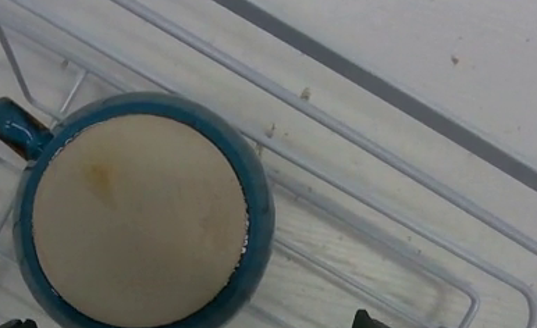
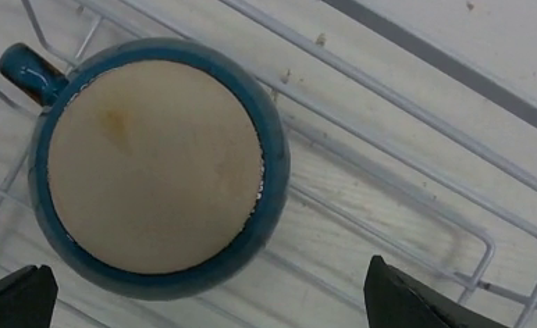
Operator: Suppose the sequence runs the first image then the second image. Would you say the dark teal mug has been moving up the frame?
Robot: Yes
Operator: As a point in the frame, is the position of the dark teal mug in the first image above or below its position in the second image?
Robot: Below
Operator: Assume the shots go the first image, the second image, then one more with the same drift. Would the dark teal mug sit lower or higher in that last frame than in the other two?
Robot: Higher
